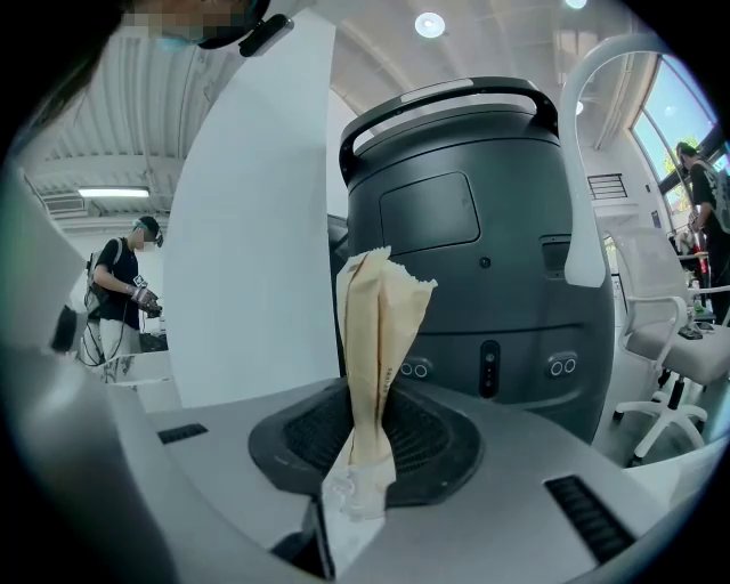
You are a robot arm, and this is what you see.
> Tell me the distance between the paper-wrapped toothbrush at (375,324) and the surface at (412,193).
~0.270 m
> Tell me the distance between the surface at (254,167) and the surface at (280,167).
~0.044 m
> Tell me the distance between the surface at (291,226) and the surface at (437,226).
~0.228 m
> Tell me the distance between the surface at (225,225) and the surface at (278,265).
~0.092 m
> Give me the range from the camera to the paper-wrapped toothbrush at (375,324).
~0.081 m
